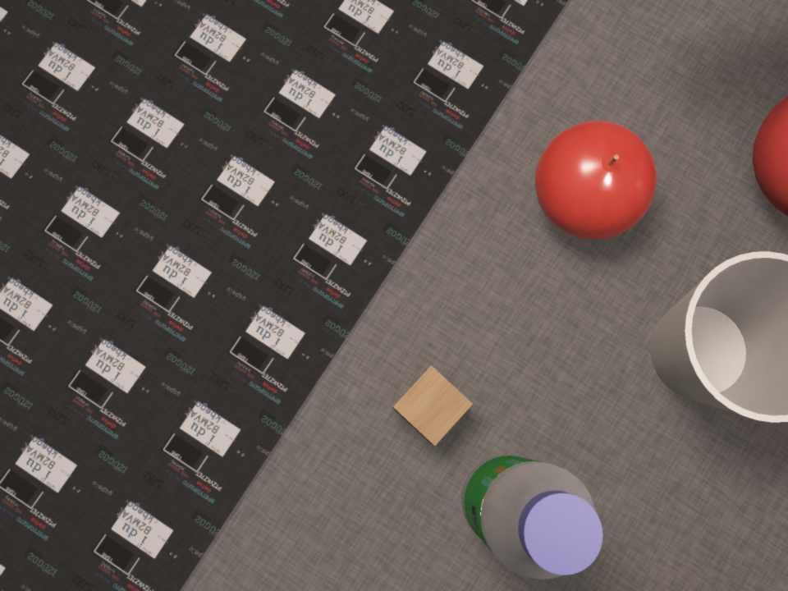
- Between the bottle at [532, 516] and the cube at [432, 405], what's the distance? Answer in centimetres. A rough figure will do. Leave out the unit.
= 12
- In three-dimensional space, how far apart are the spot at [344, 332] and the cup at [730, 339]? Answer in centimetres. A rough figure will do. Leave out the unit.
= 77
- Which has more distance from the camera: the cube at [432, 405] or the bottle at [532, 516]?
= cube
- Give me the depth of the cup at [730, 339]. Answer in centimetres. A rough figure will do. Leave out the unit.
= 45
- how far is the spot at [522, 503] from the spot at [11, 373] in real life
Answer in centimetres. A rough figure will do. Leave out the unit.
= 103
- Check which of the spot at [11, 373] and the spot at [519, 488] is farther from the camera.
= spot at [11, 373]
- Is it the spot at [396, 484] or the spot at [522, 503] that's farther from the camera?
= spot at [396, 484]
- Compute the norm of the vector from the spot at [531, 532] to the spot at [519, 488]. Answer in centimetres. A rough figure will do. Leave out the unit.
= 3
